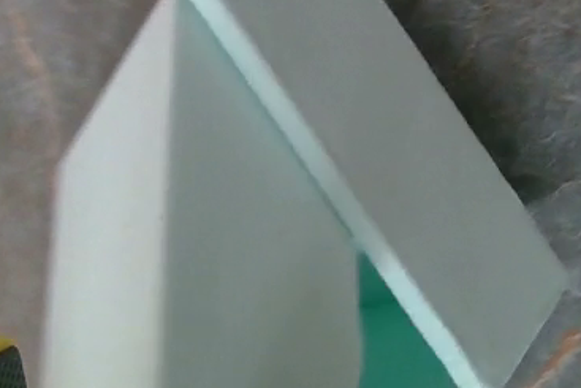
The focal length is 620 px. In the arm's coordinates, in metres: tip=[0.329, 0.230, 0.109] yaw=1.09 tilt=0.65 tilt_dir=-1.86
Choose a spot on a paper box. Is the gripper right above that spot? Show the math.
Paper box: pixel (337, 152)
Spot straight below the gripper: (548, 115)
Offset right in the picture: about -0.021 m
Offset up in the picture: about 0.013 m (measured parallel to the ground, though from here the point appears below the landing spot)
Picture right, in the arm's axes = (cos(yaw), sin(yaw)) = (cos(1.09), sin(1.09)) = (0.462, 0.887)
Picture up, in the arm's axes = (-sin(yaw), cos(yaw)) = (-0.887, 0.462)
Move = offset right * picture right + offset up * picture up = -0.021 * (0.462, 0.887) + 0.013 * (-0.887, 0.462) = (-0.021, -0.013) m
Target = tip + move = (0.329, 0.230) + (-0.021, -0.013) = (0.308, 0.217) m
Distance to move = sqrt((-0.021)^2 + (-0.013)^2) = 0.025 m
Lined up (within 0.02 m)? 0.025 >= 0.02, so no
